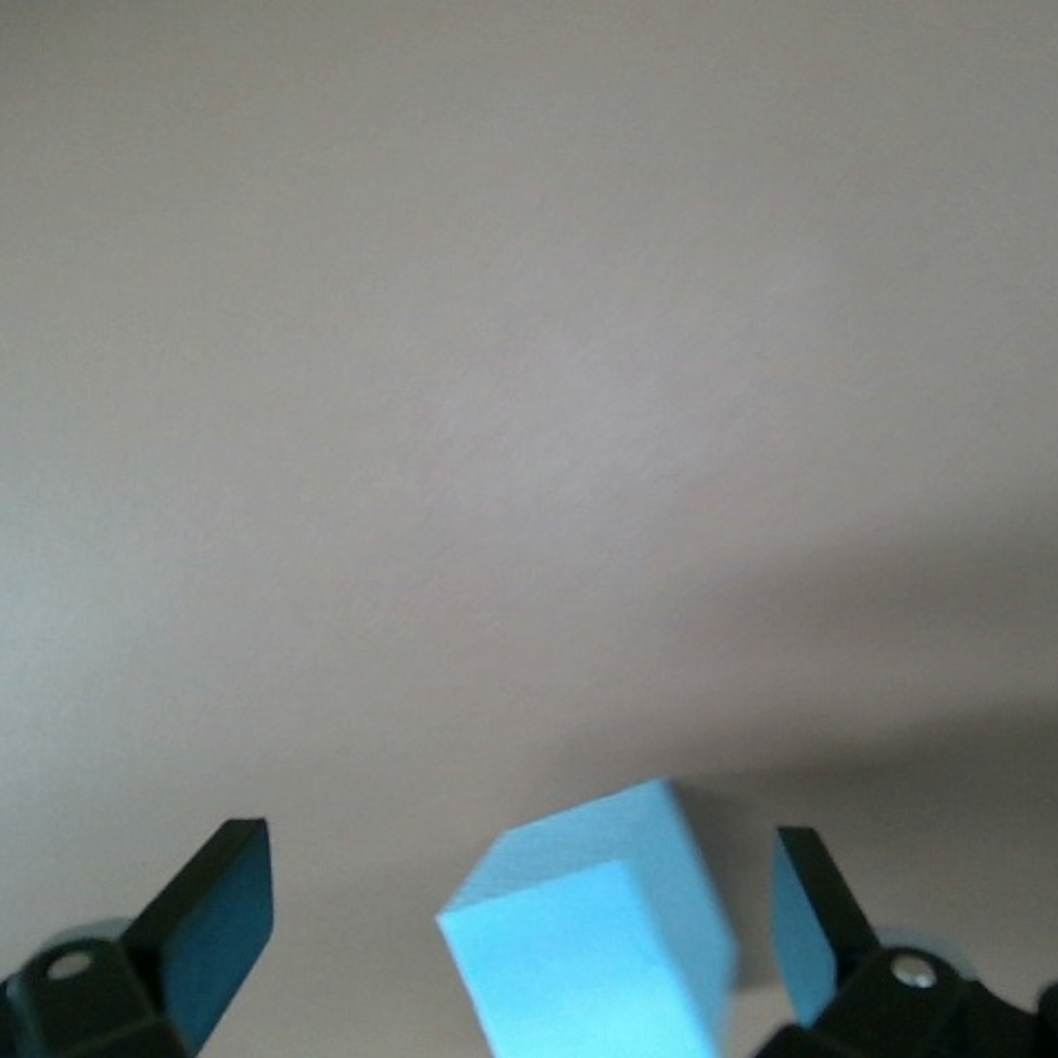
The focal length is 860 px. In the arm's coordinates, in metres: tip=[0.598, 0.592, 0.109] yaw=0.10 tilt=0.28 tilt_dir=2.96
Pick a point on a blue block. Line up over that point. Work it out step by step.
Blue block: pixel (591, 935)
Where the gripper would land: (645, 704)
Offset right in the picture: about 0.000 m
Offset up in the picture: about -0.040 m
Picture right, in the arm's axes = (cos(yaw), sin(yaw)) = (cos(0.10), sin(0.10)) = (0.995, 0.100)
Picture up, in the arm's axes = (-sin(yaw), cos(yaw)) = (-0.100, 0.995)
Move = offset right * picture right + offset up * picture up = 0.000 * (0.995, 0.100) + (-0.040) * (-0.100, 0.995) = (0.004, -0.040) m
New position = tip + move = (0.598, 0.592) + (0.004, -0.040) = (0.602, 0.552) m
Length of the move = sqrt(0.004^2 + (-0.040)^2) = 0.040 m
Lined up before moving (within 0.02 m)? 0.040 >= 0.02, so no
